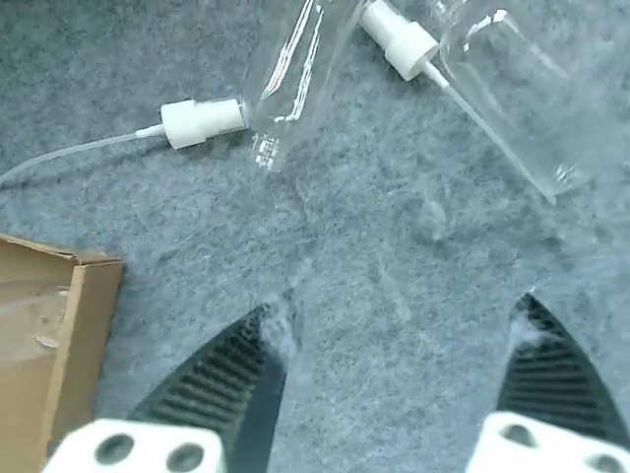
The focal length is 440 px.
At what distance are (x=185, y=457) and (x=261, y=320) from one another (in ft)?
0.146

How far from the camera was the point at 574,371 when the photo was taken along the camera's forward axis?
9.0cm

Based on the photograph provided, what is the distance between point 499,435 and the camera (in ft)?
0.239

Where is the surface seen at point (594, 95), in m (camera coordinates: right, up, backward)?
(0.145, 0.073, -0.231)

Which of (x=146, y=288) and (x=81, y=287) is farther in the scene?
(x=146, y=288)

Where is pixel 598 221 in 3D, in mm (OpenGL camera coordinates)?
(147, 8, -230)

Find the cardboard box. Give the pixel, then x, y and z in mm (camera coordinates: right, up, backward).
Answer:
(64, 336), at (-112, -45, -199)

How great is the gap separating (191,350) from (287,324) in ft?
0.473

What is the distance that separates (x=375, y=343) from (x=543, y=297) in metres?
0.091

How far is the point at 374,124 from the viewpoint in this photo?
0.237 metres

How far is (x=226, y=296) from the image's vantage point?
24.0 centimetres

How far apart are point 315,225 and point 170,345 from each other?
102 mm

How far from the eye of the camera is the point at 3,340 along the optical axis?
243mm

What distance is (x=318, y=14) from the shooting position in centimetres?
23.8

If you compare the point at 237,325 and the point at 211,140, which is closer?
the point at 237,325

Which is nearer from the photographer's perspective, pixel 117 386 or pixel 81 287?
pixel 81 287

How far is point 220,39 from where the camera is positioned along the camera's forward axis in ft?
0.791

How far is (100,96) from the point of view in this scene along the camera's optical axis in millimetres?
244
